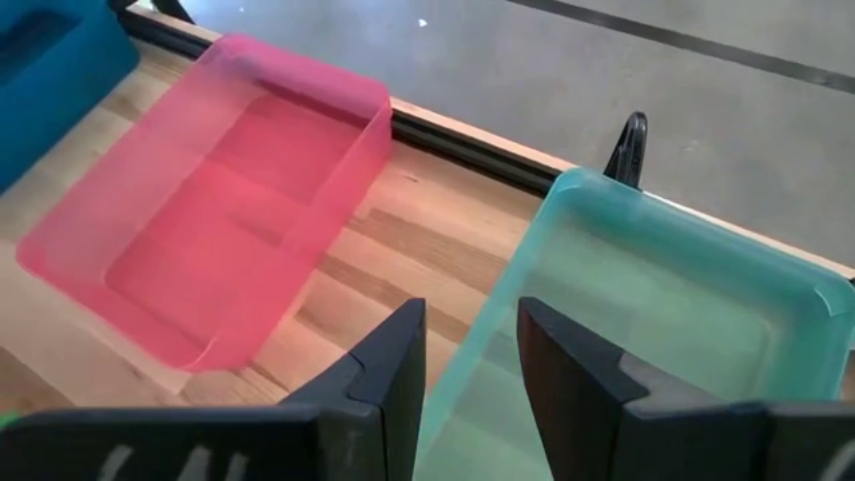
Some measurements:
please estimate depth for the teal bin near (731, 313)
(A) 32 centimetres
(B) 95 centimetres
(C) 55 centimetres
A
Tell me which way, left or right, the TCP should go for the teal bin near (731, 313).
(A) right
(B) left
A
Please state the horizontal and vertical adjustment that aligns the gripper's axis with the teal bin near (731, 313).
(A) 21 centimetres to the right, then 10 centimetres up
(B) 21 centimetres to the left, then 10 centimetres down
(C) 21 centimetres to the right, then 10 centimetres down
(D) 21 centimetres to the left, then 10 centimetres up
C
